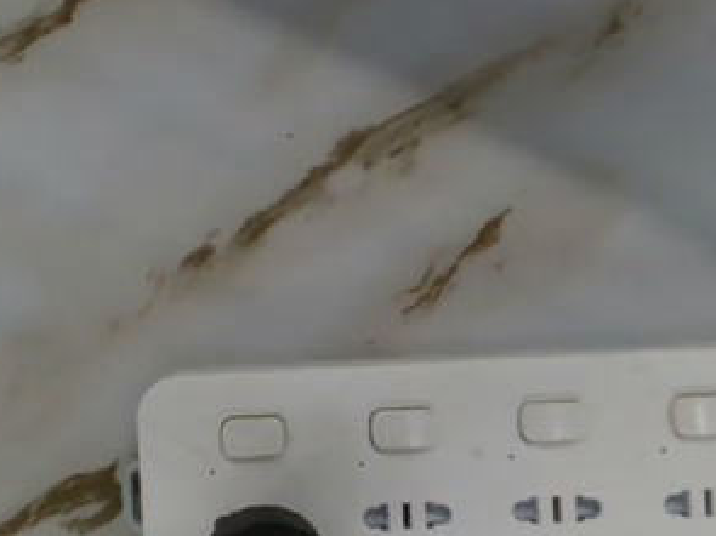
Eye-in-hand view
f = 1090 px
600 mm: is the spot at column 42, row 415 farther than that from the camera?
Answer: no
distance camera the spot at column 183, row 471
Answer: 250 mm
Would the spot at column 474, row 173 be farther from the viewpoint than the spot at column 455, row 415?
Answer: yes
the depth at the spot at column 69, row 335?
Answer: 325 mm
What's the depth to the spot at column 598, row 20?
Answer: 339 mm
